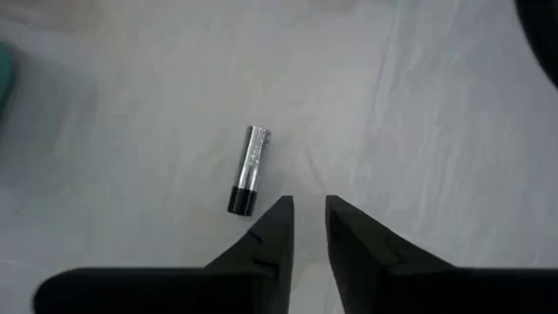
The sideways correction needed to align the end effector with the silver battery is 1 inch left.
